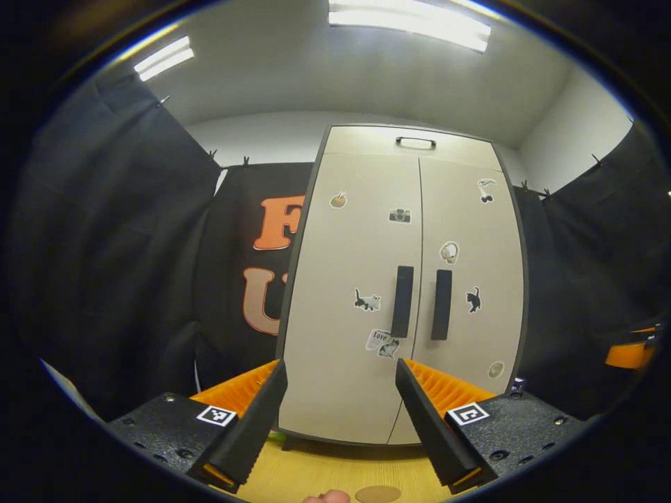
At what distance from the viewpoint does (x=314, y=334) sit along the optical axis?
408mm

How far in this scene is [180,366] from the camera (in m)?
0.706

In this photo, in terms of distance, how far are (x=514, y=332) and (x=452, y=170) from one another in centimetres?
47.5

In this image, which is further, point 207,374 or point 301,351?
point 207,374

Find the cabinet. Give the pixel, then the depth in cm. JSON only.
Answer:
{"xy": [404, 293], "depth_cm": 39.4}

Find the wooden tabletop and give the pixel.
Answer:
(330, 475)

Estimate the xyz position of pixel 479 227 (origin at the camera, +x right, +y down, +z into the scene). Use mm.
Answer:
(328, -64, 431)

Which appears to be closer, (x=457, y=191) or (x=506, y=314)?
(x=506, y=314)

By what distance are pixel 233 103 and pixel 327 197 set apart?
6.505ft

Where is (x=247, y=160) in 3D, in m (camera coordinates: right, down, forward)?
(-0.539, -0.629, 1.180)

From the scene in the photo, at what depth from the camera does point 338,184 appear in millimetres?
515

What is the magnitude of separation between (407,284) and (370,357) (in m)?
0.175

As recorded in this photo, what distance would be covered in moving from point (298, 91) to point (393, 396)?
2.221 meters

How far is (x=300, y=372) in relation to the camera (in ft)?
1.259

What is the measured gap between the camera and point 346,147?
585 mm

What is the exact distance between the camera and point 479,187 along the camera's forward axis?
46.4 cm

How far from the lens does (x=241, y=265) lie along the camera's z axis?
0.957 meters

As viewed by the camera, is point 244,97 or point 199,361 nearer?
point 199,361

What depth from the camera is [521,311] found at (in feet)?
1.128
